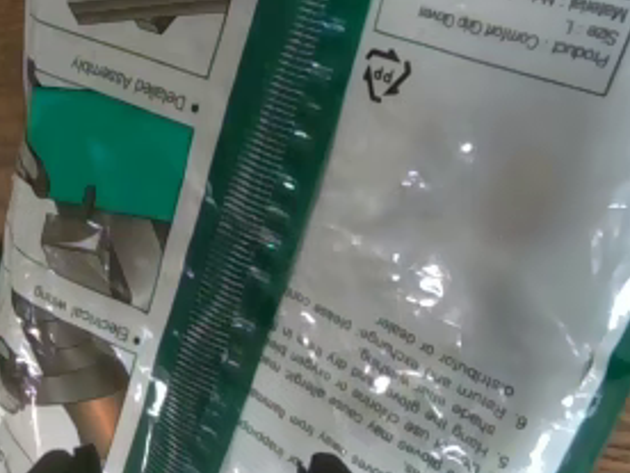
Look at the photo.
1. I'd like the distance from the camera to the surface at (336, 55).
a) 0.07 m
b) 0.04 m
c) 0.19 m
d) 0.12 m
d
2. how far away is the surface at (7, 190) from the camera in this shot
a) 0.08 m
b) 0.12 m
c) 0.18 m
c
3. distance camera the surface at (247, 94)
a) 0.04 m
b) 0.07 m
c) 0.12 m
c
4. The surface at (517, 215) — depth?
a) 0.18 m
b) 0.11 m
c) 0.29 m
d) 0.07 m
b
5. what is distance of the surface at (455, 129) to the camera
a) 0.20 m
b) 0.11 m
b
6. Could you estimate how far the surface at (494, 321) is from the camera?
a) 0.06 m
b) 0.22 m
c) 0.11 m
c
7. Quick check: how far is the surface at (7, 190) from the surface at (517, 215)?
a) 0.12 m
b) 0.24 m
a
